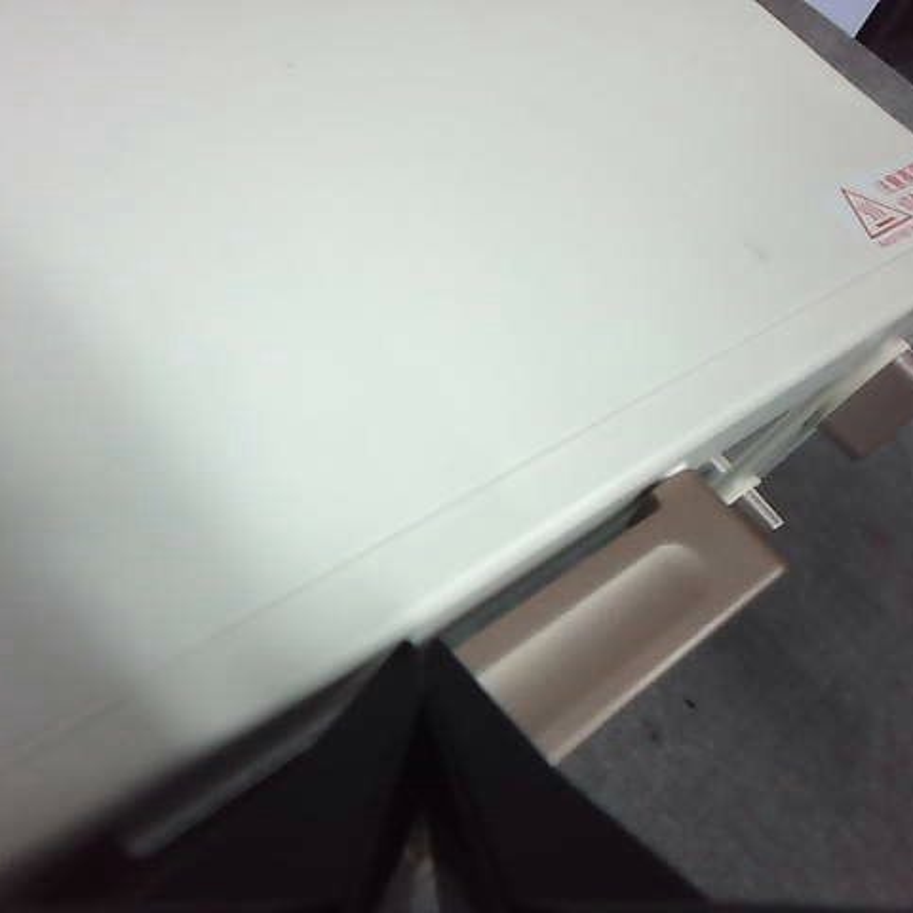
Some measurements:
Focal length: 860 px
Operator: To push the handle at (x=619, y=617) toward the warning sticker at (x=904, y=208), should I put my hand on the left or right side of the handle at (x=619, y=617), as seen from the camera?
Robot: left
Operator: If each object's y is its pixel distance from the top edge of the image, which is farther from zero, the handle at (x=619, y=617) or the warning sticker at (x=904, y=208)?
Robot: the handle
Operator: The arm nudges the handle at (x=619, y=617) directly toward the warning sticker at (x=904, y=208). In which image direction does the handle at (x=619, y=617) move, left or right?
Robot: right
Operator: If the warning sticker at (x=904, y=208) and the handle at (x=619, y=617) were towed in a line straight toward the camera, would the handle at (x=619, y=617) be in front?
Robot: yes
